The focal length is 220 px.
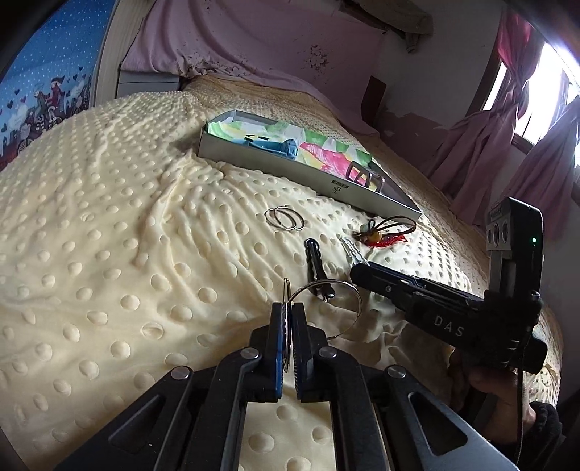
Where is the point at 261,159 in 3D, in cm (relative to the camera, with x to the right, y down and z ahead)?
(-2.9, -10.8, 24.4)

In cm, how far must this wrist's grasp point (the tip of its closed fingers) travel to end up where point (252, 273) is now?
3.5

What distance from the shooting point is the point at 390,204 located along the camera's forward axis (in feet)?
0.966

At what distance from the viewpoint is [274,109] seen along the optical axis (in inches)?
26.82

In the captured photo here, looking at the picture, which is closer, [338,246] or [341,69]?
[338,246]

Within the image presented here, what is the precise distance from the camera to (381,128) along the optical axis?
1.544m

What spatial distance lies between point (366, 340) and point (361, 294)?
4.3cm

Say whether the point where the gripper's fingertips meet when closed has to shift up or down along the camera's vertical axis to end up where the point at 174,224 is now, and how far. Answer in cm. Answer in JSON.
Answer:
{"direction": "up", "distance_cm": 5.5}

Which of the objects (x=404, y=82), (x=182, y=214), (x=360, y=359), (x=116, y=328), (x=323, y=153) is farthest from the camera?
(x=404, y=82)

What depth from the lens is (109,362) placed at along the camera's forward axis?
7.4 centimetres

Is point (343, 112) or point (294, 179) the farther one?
point (343, 112)

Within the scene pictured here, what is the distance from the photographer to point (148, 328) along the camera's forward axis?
0.315ft

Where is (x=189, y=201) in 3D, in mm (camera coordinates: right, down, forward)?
(-79, -41, 168)

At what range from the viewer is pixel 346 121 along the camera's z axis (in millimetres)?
1265

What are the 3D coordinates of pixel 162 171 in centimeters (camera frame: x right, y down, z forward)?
(-12.6, -8.2, 19.1)

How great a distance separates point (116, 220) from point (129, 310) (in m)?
0.076

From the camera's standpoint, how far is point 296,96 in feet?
3.395

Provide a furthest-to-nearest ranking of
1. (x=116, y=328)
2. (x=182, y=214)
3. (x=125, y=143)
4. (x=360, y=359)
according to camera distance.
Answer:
(x=125, y=143) > (x=182, y=214) > (x=360, y=359) > (x=116, y=328)

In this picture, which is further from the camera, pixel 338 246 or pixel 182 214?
pixel 338 246

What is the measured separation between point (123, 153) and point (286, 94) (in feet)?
3.802

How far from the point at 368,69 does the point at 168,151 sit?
187.4 cm

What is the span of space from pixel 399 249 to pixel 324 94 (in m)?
1.614

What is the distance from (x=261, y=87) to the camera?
100.4 centimetres

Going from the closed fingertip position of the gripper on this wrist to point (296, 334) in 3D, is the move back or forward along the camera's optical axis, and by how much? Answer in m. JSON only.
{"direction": "back", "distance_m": 0.034}

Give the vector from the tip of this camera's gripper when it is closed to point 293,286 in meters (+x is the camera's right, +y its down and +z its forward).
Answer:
(0.005, -0.011, 0.025)

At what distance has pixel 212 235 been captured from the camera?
15.0cm

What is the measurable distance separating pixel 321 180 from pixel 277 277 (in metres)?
0.162
